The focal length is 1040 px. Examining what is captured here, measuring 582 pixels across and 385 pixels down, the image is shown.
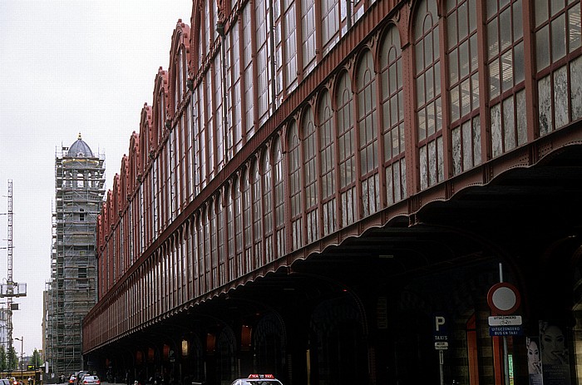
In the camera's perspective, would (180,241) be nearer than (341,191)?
No

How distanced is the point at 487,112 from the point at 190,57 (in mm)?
44123

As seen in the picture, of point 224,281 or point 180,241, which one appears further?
point 180,241

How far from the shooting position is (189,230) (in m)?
58.0

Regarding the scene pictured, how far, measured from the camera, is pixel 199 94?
5762cm

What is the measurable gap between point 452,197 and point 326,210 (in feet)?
34.1

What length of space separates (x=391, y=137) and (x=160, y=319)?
43.5 meters

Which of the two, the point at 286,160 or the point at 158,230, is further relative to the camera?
the point at 158,230

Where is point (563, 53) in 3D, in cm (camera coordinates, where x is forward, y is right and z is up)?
(1642, 428, 218)

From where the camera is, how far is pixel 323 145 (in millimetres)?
31078

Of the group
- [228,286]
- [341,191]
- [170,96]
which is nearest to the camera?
[341,191]

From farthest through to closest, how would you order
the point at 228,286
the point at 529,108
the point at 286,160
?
the point at 228,286, the point at 286,160, the point at 529,108

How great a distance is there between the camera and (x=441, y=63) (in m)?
21.5

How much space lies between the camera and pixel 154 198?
251ft

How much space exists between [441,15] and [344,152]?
7649 millimetres

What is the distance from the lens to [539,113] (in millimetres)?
17062

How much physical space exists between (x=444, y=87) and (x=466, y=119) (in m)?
1.33

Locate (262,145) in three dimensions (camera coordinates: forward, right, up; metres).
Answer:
(39.66, -1.09, 1.77)

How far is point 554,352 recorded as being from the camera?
72.7 ft

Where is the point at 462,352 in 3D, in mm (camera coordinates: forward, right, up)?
(32281, 5306, -4933)

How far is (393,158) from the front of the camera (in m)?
24.5

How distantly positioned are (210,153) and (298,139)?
1967 centimetres

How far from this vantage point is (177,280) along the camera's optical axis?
61.0 metres
